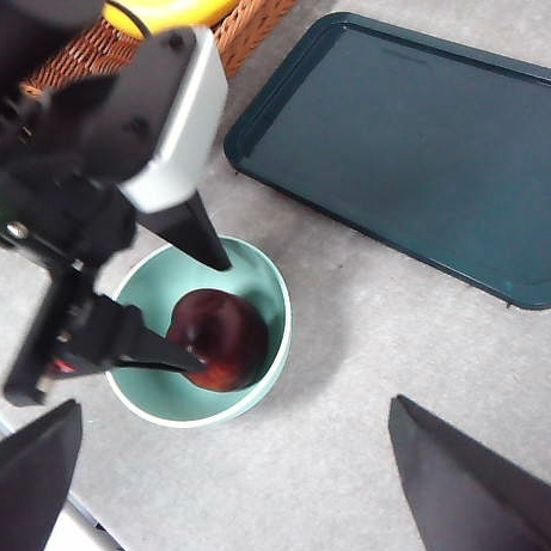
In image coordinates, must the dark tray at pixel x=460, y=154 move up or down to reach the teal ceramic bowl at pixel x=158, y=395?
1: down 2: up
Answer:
1
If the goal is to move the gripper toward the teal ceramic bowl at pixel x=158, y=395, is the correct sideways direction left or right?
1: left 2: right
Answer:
1
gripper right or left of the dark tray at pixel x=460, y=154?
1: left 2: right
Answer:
1
